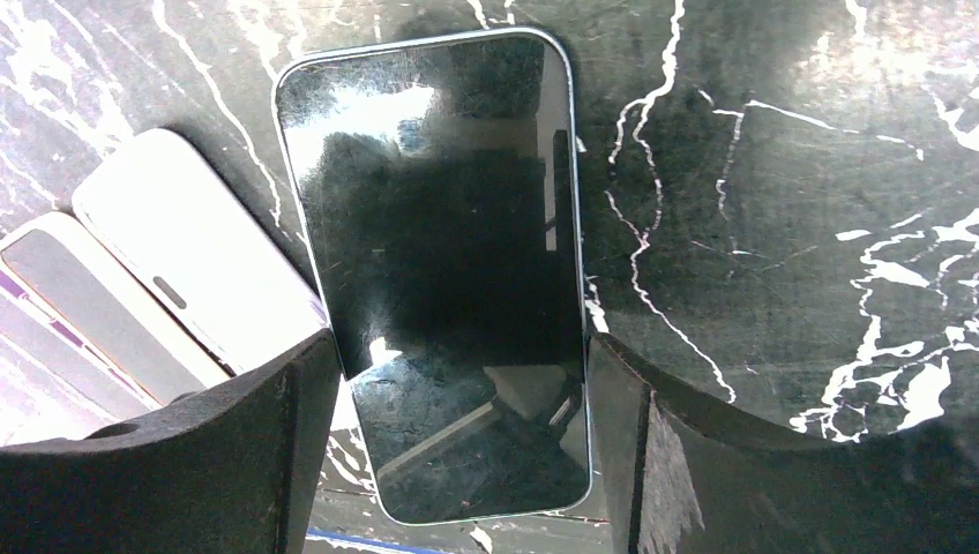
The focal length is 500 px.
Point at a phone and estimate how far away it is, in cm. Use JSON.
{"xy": [426, 124], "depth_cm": 12.0}
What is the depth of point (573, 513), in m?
0.255
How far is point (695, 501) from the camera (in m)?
0.073
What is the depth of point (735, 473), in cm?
6.1
